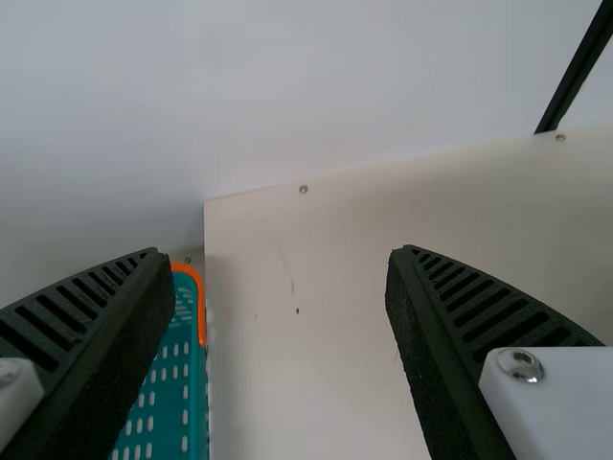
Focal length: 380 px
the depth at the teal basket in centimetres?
40.0 cm
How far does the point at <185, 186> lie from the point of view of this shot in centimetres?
59.7 cm
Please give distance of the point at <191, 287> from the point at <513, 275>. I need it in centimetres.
43.3 cm
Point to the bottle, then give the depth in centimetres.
no bottle in view
